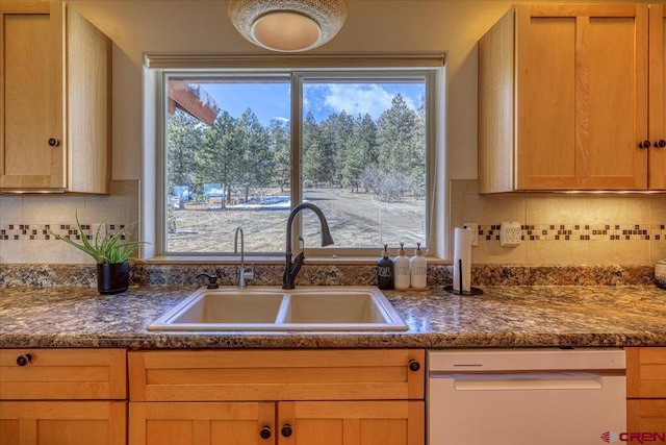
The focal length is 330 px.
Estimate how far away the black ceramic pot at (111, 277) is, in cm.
147.8
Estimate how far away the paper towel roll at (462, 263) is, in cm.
149.3
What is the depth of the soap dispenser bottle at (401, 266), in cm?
156.1
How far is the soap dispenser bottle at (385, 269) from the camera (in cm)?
156.8
